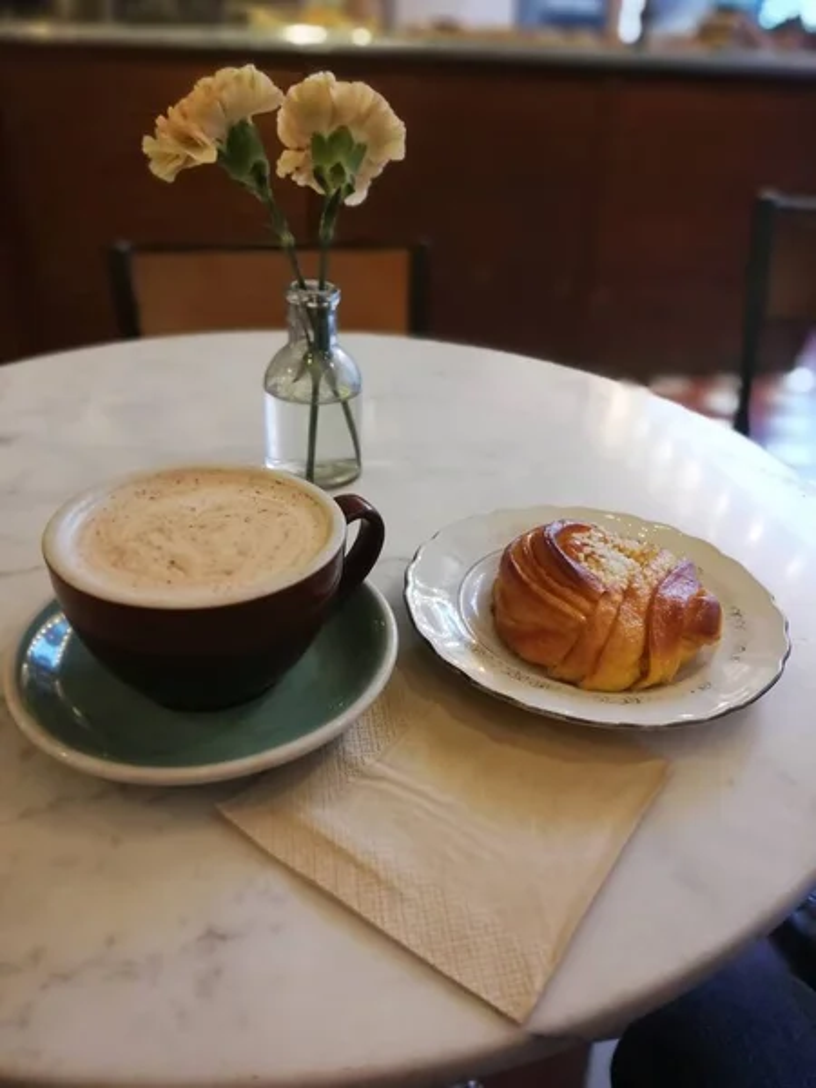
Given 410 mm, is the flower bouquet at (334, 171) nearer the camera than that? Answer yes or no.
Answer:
no
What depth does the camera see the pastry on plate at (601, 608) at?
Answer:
26.7 in
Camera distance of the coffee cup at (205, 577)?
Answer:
24.7 in
